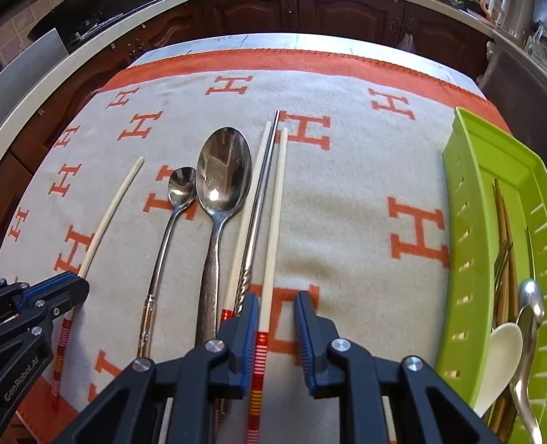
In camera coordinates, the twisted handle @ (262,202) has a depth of 156 millimetres.
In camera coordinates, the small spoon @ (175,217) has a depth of 155 millimetres.
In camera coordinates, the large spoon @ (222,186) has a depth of 148 millimetres.
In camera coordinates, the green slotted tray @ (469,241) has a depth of 105 millimetres.
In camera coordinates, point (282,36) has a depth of 321 millimetres.
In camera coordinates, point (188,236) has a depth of 149 millimetres.
